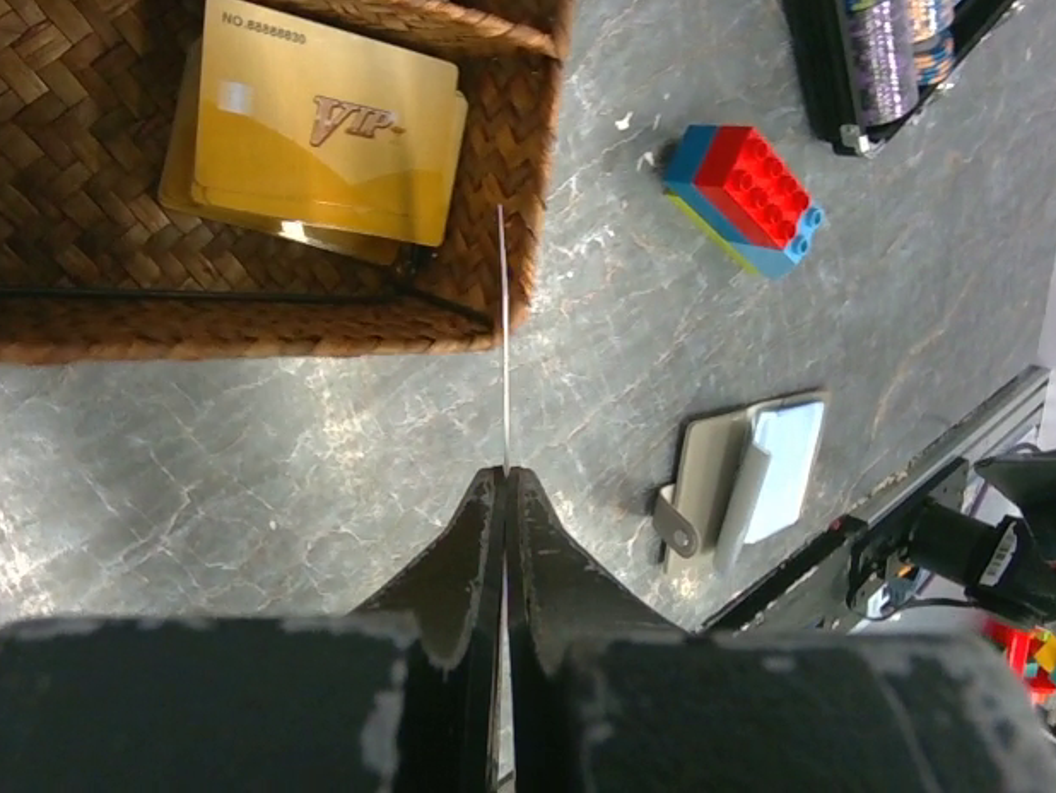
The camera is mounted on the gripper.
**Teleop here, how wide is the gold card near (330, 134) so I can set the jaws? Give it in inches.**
2.4 inches.

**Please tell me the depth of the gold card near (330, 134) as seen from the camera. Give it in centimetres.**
23.8 centimetres.

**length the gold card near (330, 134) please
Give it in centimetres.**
8.7 centimetres.

